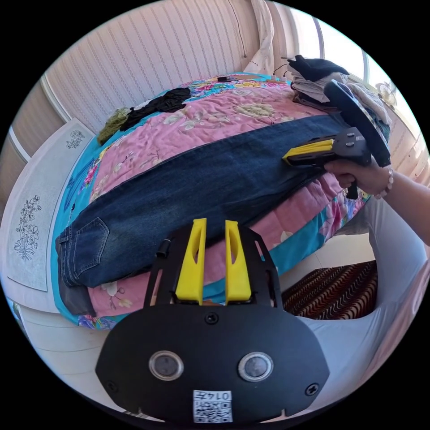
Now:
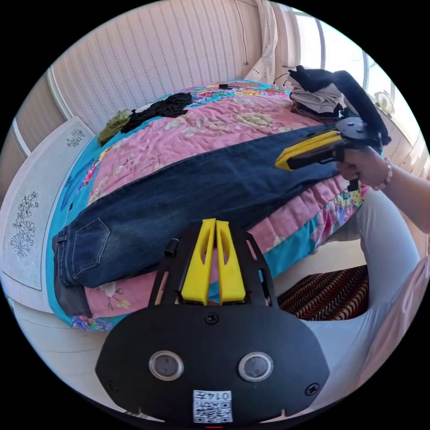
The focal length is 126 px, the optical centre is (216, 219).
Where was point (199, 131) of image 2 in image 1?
[198, 124]
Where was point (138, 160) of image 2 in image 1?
[137, 156]
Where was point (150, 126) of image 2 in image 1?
[149, 122]
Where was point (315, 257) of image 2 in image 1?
[322, 250]
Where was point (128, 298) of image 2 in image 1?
[130, 297]
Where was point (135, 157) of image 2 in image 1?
[134, 154]
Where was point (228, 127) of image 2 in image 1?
[228, 118]
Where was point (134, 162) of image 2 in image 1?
[133, 159]
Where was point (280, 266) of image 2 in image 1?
[288, 263]
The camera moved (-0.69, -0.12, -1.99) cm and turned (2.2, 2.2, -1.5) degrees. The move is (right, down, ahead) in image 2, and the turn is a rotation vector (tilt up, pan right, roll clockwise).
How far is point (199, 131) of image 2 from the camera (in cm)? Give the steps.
In image 1: (198, 124)
Lens distortion: too large to triangulate
Estimated depth ~ 49.2 cm
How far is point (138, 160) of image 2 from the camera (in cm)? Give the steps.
In image 1: (137, 156)
Lens distortion: too large to triangulate
Estimated depth ~ 45.4 cm
